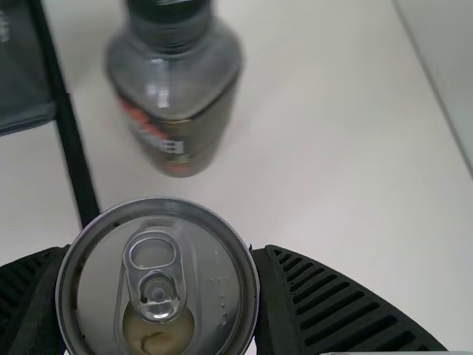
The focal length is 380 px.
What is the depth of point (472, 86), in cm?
28.5
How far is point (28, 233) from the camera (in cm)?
30.5
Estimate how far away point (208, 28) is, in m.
0.167
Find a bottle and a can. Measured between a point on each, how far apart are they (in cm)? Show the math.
Bottle: pixel (173, 63), depth ≈ 17.6 cm
Can: pixel (158, 280), depth ≈ 9.4 cm
Difference across the image ≈ 9.0 cm
Depth difference = 17.6 - 9.4 = 8.2 cm
Straight-line distance = sqrt(difference across the image^2 + depth difference^2) = sqrt(9.0^2 + 8.2^2) = 12.2 cm
